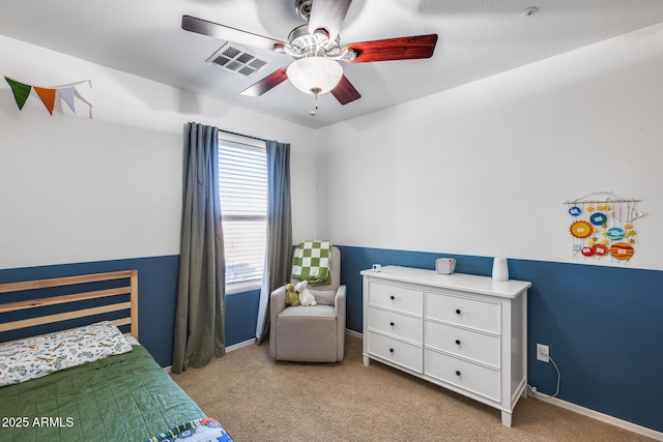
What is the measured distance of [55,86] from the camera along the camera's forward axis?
6.77 ft

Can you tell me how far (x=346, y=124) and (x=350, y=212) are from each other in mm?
1052

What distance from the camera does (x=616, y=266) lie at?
1935 millimetres

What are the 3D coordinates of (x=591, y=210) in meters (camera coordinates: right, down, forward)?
(1.76, -0.07, 2.01)

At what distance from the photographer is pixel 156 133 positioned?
8.38ft

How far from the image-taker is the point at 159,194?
8.42ft

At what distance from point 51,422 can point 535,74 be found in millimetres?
3470

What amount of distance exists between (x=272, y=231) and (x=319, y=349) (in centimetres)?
133

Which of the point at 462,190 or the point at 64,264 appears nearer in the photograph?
the point at 64,264

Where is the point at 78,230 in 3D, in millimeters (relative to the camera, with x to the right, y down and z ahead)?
(-1854, 68, 2170)

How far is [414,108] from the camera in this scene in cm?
291

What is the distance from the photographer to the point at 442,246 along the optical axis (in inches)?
108

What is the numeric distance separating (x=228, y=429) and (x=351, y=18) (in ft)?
8.56

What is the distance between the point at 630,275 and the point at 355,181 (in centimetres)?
239

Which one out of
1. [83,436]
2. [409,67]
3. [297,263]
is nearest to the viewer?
[83,436]

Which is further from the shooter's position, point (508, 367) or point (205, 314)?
point (205, 314)

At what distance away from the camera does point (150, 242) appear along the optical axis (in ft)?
8.27

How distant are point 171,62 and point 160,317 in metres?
2.07

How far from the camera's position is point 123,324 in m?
2.28

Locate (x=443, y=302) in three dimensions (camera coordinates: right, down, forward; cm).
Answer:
(84, 61, 223)

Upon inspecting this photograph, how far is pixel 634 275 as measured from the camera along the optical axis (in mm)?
1875

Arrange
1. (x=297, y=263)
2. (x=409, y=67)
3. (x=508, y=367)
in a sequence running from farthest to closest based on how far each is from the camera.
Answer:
(x=297, y=263) → (x=409, y=67) → (x=508, y=367)

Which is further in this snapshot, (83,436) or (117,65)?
(117,65)
